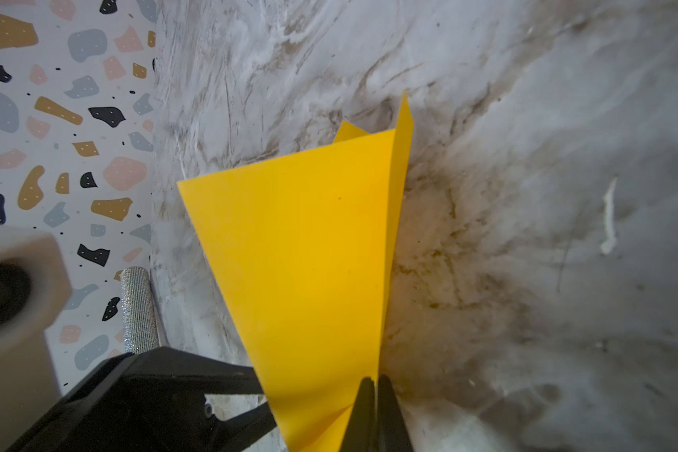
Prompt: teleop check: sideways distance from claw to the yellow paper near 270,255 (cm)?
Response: Left by 3.6 centimeters.

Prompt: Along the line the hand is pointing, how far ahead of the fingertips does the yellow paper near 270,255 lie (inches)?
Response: Roughly 0.8 inches.

